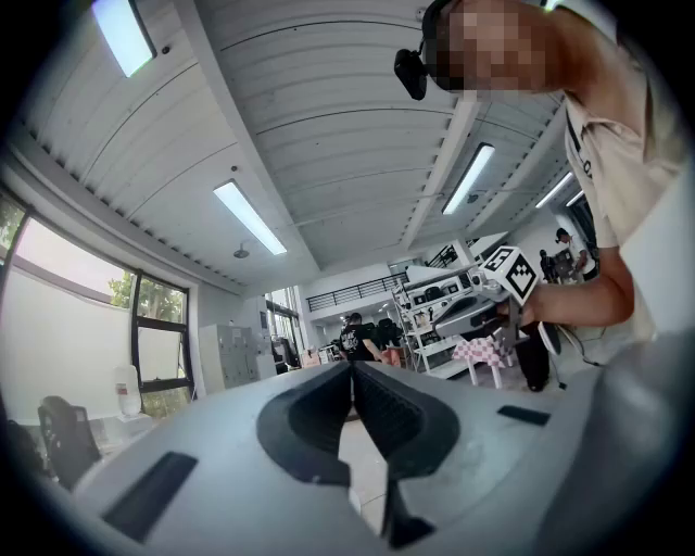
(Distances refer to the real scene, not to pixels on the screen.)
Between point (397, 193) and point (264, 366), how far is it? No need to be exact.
About 3.8m.

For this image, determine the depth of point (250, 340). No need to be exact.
About 2.7m.

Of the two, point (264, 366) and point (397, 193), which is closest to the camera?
Point (397, 193).

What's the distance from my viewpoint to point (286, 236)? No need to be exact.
About 2.4m.

